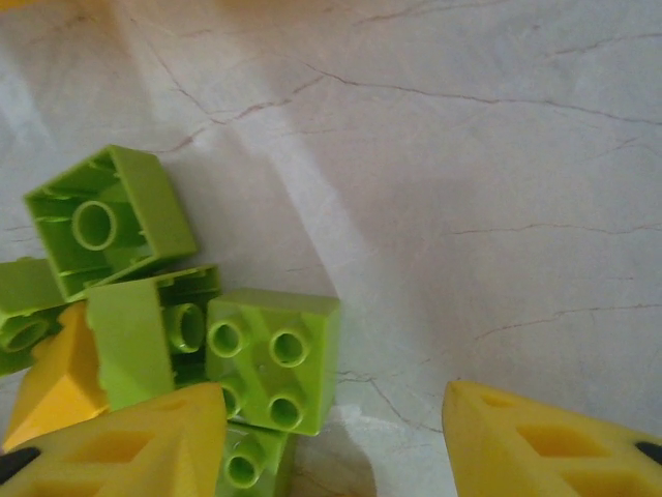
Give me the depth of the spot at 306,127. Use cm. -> 11.5 centimetres
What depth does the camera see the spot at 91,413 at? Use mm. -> 101 millimetres
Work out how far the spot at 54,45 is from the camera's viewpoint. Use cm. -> 13.0 centimetres
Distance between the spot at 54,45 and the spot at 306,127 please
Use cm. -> 9.0 centimetres
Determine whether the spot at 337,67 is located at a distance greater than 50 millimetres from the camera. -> yes
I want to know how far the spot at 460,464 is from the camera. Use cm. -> 8.1 centimetres
